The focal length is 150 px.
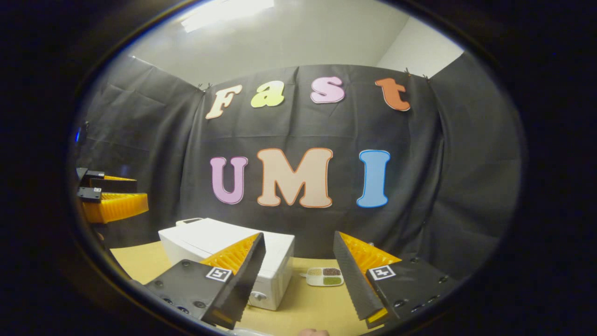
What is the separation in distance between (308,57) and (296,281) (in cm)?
148.3

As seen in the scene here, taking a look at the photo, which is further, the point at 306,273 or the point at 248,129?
the point at 248,129

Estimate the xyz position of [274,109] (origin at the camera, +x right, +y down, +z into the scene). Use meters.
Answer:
(-0.138, -0.382, 0.758)

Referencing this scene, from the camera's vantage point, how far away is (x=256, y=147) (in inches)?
29.65

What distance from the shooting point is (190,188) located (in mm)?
827

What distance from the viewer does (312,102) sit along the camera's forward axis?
0.72m

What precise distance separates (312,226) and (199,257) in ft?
1.72

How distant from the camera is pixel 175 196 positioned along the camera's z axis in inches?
29.49

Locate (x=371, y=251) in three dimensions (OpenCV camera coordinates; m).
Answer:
(0.062, 0.078, 0.100)

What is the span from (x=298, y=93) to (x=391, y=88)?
0.55 meters

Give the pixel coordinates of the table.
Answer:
(308, 308)

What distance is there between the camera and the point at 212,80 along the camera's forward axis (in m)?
0.95

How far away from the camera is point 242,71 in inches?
35.55

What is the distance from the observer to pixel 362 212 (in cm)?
63.8

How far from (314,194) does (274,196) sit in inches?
7.81

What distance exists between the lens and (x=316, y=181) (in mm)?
680

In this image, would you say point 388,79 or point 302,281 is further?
point 388,79

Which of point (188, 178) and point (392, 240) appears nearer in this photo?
point (392, 240)
